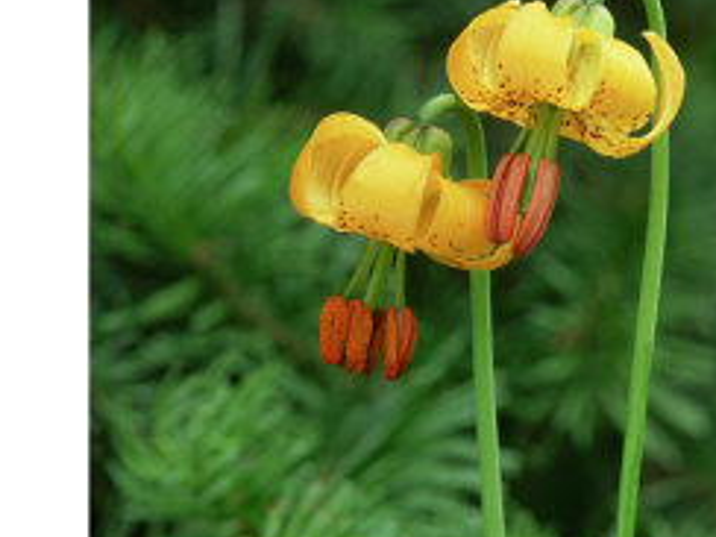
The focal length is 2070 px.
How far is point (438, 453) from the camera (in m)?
0.652
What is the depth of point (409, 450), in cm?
65.2
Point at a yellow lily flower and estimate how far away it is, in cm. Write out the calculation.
Position in the image: (567, 77)
Edges: (453, 45), (679, 107)
Apparent span = sqrt((679 - 453)**2 + (107 - 45)**2) = 234 px
Physical span ~ 4.8 cm
Distance = focal length * physical span / apparent span = 2070 * 4.8 / 234 = 42.5 cm
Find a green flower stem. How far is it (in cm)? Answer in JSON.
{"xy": [632, 424], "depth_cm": 46.7}
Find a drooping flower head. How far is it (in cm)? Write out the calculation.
Position in the image: (391, 224)
Edges: (388, 377), (397, 118)
Apparent span = sqrt((397 - 388)**2 + (377 - 118)**2) = 259 px
Physical span ~ 5.5 cm
Distance = focal length * physical span / apparent span = 2070 * 5.5 / 259 = 44.0 cm
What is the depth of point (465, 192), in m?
0.439
